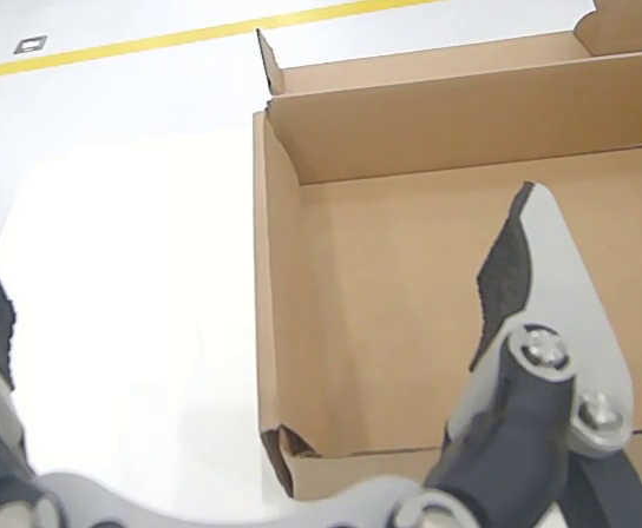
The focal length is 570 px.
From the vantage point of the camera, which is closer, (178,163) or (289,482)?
(289,482)

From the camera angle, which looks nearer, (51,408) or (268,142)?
(51,408)

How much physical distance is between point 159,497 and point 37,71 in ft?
6.947

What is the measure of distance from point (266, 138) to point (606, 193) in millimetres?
214

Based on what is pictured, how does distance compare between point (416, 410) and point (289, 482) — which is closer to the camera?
point (289, 482)

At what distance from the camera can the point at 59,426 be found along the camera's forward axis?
302 millimetres

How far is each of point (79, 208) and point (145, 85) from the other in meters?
1.619

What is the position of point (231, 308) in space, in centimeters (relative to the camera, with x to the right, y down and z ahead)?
(-5.4, 2.7, 34.7)

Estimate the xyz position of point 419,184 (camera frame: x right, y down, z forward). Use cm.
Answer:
(6.6, -5.4, 39.2)

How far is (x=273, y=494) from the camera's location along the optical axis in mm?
283

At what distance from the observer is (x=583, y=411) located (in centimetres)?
9.0

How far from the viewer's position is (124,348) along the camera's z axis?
13.00 inches

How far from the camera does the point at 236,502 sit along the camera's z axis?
281mm

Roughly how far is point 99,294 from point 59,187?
0.114m

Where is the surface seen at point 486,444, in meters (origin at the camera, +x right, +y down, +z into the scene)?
(0.021, 0.023, 0.080)

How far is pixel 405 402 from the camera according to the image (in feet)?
0.969

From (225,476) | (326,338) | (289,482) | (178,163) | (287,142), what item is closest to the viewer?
(289,482)

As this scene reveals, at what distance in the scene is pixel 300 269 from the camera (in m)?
0.322

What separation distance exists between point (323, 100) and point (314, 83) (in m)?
0.221

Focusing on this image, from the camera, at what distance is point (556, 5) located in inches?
78.09

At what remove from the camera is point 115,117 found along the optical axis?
69.06 inches

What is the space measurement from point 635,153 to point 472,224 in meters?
0.128

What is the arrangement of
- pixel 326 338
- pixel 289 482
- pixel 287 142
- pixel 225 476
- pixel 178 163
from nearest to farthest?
pixel 289 482, pixel 225 476, pixel 326 338, pixel 287 142, pixel 178 163
